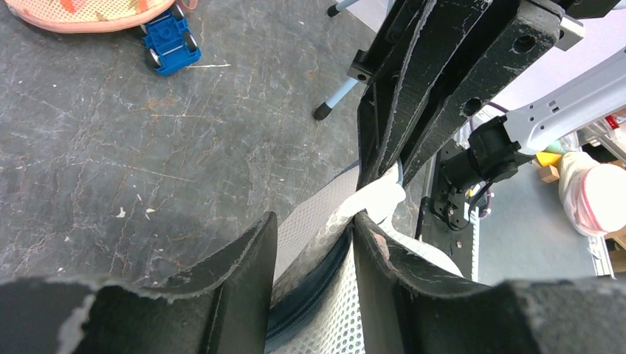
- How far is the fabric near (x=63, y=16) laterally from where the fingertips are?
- Left 25.2 cm.
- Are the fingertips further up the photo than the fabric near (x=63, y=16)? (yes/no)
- No.
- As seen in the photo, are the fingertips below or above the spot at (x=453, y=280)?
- Above.
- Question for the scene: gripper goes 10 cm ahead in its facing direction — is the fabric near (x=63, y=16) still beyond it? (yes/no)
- Yes.
